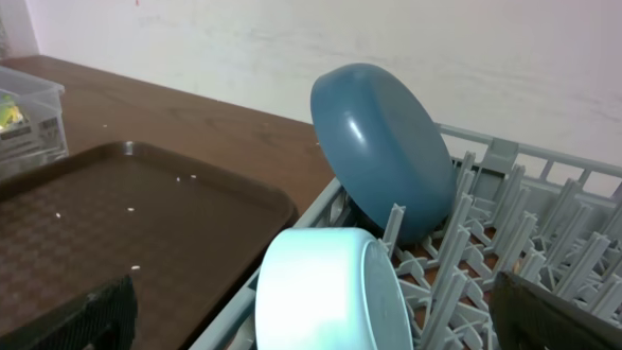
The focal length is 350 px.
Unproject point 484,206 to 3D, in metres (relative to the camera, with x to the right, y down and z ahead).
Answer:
(0.227, 0.041, 0.445)

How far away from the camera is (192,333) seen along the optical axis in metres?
0.258

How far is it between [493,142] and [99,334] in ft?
1.473

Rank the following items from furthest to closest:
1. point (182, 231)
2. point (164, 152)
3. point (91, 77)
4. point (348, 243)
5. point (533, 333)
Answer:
point (91, 77) > point (164, 152) > point (182, 231) > point (348, 243) > point (533, 333)

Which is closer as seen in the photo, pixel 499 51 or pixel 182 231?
pixel 182 231

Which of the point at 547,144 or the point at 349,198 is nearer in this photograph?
the point at 349,198

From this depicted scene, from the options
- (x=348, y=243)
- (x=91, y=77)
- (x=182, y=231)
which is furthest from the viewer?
(x=91, y=77)

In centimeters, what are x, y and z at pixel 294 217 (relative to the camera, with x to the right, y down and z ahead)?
(-1.9, 5.0, 39.7)

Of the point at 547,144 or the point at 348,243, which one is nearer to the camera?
the point at 348,243

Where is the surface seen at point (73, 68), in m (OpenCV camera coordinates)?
(-0.559, -0.251, 0.809)

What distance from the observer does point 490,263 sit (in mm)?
361

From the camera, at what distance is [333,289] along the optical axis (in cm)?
16.3

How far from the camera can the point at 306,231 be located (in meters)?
0.199

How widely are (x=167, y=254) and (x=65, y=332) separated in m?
0.280

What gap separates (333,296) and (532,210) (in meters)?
0.373

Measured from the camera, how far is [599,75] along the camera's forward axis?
1.515 ft

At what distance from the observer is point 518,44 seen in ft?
1.581

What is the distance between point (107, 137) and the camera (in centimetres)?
53.2

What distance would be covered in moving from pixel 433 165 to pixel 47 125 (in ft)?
1.457

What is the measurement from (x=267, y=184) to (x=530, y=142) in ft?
1.338

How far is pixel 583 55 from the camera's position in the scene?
45.9cm

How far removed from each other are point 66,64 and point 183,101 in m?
0.386

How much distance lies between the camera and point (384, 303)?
7.28 inches
